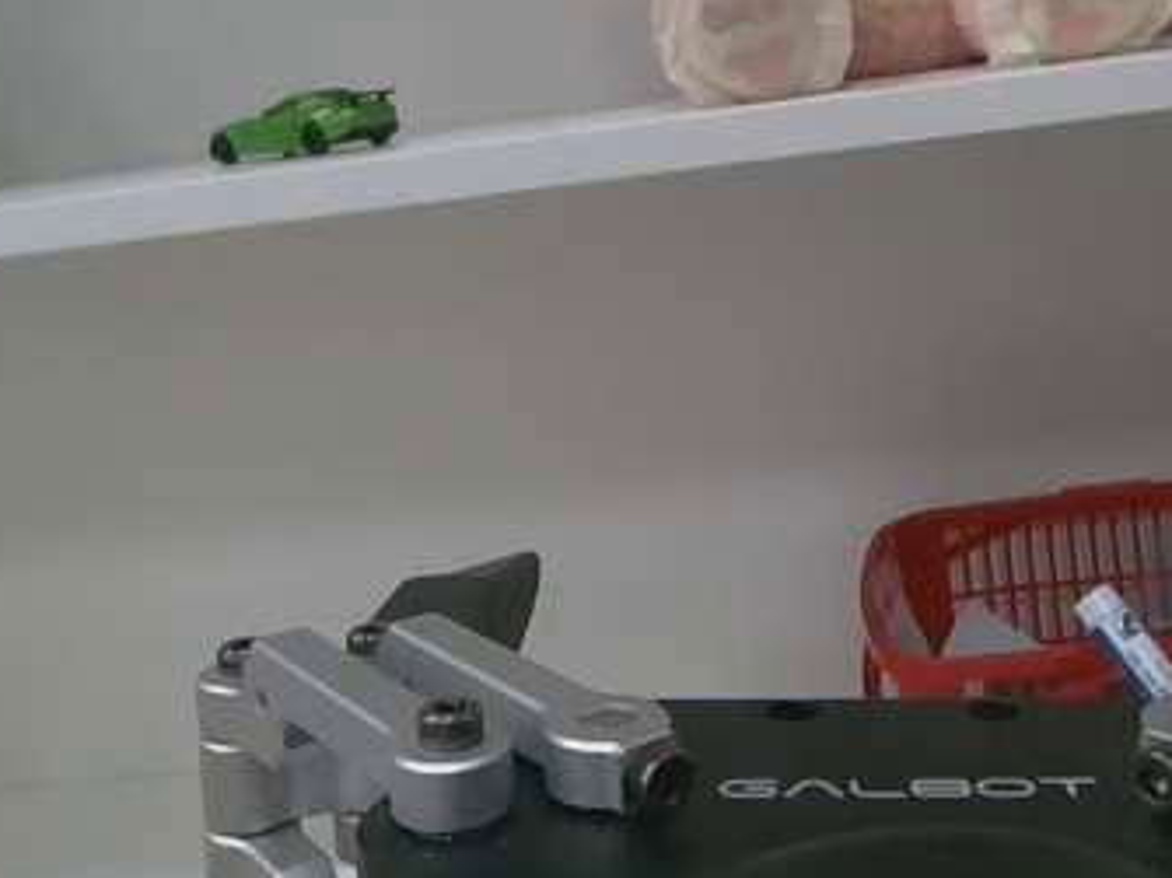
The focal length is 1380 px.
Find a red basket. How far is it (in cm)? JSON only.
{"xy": [1023, 557], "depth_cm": 71.5}
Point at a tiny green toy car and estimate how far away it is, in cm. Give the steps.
Pixel: (323, 120)
Endpoints: (216, 137), (396, 111)
Apparent span = sqrt((396 - 216)**2 + (137 - 111)**2) = 182 px
Actual span ~ 7.4 cm
Depth = focal length * actual span / apparent span = 1380 * 7.4 / 182 = 56.1 cm
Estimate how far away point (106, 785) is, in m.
0.777
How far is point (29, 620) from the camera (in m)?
0.771
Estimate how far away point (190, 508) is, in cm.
75.2
